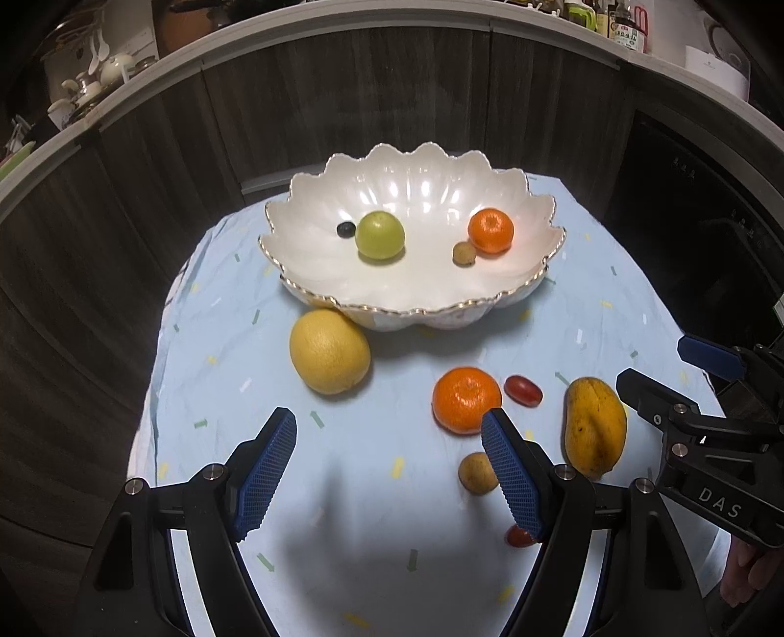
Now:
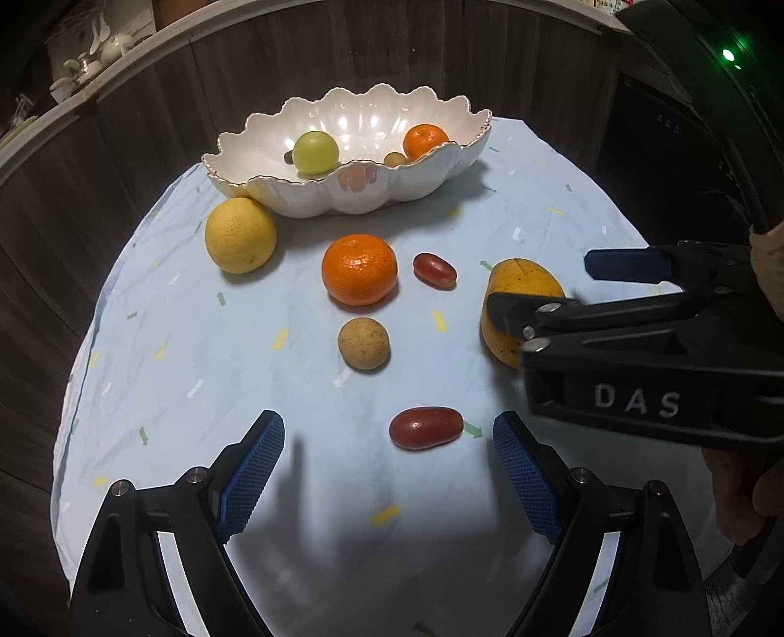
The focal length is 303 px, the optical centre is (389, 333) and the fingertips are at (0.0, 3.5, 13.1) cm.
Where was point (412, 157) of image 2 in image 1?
[481, 247]
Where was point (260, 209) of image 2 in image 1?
[352, 327]
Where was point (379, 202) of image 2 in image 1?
[470, 322]
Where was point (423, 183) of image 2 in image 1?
[511, 303]
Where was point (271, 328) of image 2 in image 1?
[386, 456]
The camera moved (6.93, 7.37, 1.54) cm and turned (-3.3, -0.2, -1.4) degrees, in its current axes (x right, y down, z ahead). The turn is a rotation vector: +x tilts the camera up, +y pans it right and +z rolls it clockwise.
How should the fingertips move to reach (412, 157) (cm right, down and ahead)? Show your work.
In image 1: (481, 247)
Lens distortion: large, but it mostly cancels out here
Without the rotation = (481, 247) rotated by (3.3, 0.2, 1.4) degrees = (486, 230)
Shift in x = 486 - 412 = 74 px
Pixels from centre = 486 - 389 = 97 px
Depth = (focal length * move right - pixels from centre * move ahead) / shift = (303 * 6.93 - 97 * 1.54) / 74 = (2099.79 - 149.38) / 74 = 1950.41 / 74 = 26.4 cm
Right of the camera: about 2.3 cm
Down from the camera: about -17.6 cm
Offset = (right, down, depth) - fingertips = (2.3, -17.6, 26.4) - (0.0, 3.5, 13.1) = (2.3, -21.1, 13.3) cm
Between the fingers? no
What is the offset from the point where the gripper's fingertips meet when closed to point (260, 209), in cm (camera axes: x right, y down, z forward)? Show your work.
In image 1: (352, 327)
Lens distortion: too large to triangulate
Depth: about 18.6 cm
Right of the camera: about -9.0 cm
Down from the camera: about -8.7 cm
Offset = (right, down, depth) - fingertips = (-9.0, -8.7, 18.6) - (0.0, 3.5, 13.1) = (-9.0, -12.2, 5.5) cm
Between the fingers? no
